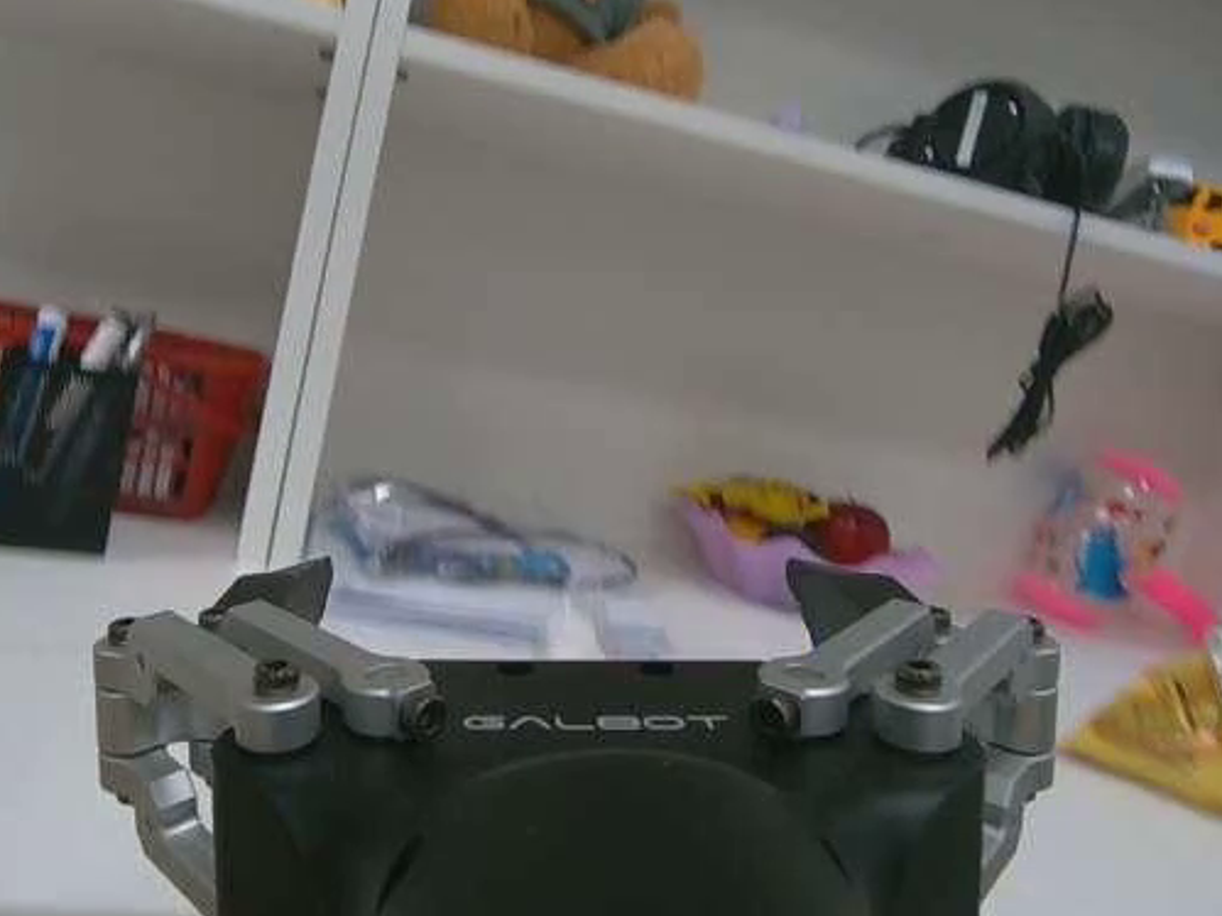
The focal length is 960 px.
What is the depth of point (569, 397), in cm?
87.5
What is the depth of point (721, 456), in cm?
91.3
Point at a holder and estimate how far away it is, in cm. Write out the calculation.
Position in the image: (52, 449)
Edge pixels: (37, 546), (70, 363)
Span in pixels = sqrt((70 - 37)^2 + (546 - 363)^2) = 186 px
True span ≈ 10.4 cm
Depth = focal length * true span / span in pixels = 960 * 10.4 / 186 = 53.7 cm
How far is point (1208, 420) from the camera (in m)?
1.034
